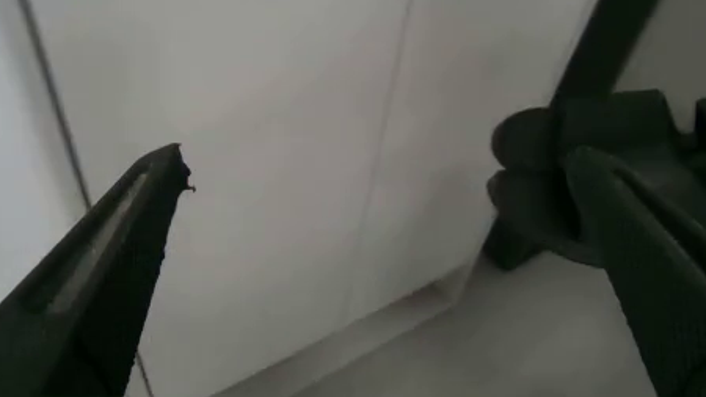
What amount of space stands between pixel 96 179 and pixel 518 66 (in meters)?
0.43

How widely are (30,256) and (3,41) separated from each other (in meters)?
0.51

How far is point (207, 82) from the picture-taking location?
34.1cm

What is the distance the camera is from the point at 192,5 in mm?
302

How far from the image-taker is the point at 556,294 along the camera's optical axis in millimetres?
1023

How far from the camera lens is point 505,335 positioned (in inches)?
37.31

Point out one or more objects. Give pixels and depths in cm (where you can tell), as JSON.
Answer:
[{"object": "black slippers", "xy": [546, 190]}, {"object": "cabinet", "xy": [262, 79], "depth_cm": 36.7}]

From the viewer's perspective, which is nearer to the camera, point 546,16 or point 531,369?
point 546,16

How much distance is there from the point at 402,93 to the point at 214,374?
1.252 feet

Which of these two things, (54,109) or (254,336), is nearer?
(54,109)

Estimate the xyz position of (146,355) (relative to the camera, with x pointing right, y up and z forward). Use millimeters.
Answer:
(-198, -150, 488)

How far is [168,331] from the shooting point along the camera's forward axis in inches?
19.08

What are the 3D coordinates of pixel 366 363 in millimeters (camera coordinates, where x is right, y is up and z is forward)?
(21, -273, 861)

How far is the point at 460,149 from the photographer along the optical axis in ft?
1.93

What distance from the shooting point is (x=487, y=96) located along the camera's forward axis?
55.3 cm

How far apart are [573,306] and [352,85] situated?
2.586 feet

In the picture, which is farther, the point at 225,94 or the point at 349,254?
the point at 349,254

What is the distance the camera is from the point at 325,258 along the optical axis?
1.889 feet
